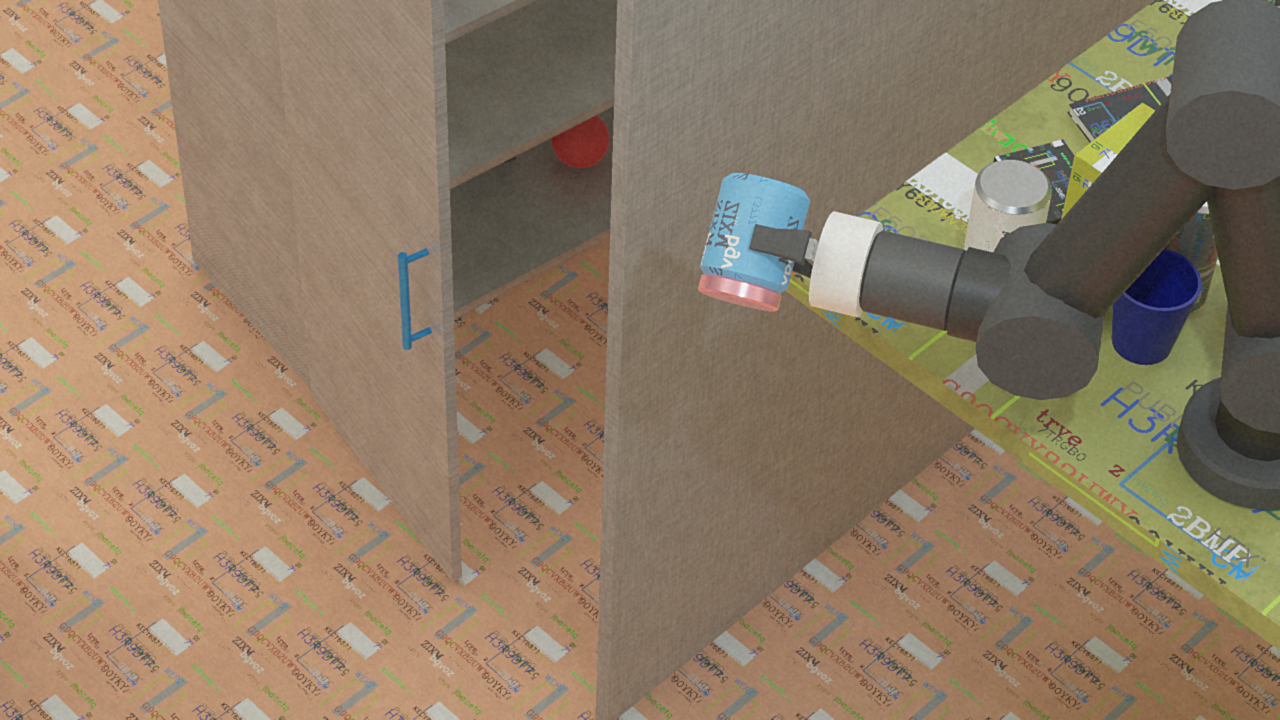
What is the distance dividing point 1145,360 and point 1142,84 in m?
0.352

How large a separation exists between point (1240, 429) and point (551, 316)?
5.014 ft

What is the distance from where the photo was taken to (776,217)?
2.194m

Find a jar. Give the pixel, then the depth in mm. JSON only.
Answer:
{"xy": [734, 235], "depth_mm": 2194}

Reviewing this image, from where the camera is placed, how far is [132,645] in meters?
3.242

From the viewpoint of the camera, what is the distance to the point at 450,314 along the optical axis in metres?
2.963

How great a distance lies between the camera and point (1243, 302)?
6.943ft

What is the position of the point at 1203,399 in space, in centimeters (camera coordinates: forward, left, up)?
(228.1, -47.5, -3.3)

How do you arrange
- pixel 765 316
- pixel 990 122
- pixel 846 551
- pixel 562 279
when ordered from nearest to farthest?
pixel 990 122 → pixel 765 316 → pixel 846 551 → pixel 562 279

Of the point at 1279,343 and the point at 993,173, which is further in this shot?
the point at 993,173

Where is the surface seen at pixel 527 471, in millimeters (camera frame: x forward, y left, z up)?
(3440, 143, -142)

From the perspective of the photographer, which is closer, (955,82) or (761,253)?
(761,253)

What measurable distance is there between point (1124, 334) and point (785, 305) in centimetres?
63.0

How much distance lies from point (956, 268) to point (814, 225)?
0.693 metres

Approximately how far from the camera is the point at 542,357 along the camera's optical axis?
3569mm

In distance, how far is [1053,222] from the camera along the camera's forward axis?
2431 millimetres

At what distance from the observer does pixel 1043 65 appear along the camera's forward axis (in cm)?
303.8

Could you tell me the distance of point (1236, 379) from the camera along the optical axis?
2.151 m
